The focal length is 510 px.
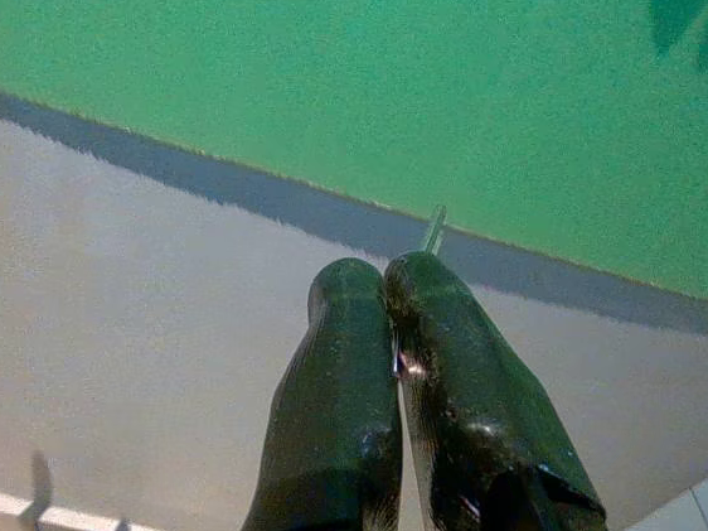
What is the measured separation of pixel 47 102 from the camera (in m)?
0.25

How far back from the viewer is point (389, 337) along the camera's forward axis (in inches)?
3.06

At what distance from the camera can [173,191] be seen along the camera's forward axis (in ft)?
0.92

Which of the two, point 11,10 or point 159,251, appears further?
point 159,251

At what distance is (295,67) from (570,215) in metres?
0.15

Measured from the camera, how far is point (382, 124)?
23.7 cm

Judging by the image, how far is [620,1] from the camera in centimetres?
19.4

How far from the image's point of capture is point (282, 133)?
0.25m

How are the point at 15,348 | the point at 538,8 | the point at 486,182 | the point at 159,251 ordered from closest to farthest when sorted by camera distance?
the point at 538,8 < the point at 486,182 < the point at 159,251 < the point at 15,348

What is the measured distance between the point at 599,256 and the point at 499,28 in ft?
0.44

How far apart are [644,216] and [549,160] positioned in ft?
0.19

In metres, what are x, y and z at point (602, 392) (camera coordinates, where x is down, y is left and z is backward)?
(0.087, -0.170, -0.354)

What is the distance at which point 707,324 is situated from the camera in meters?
0.30

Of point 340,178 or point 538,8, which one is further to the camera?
point 340,178

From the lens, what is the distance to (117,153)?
0.27m

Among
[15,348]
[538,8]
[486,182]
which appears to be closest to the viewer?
[538,8]

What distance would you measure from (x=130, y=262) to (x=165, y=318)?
51 mm

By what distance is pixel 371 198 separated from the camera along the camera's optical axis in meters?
0.26

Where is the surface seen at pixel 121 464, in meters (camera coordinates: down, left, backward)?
(0.206, 0.241, -0.531)

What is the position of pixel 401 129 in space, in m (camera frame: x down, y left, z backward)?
(-0.063, -0.022, -0.237)

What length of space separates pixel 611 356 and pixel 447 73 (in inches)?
8.54

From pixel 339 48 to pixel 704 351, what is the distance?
0.28 meters
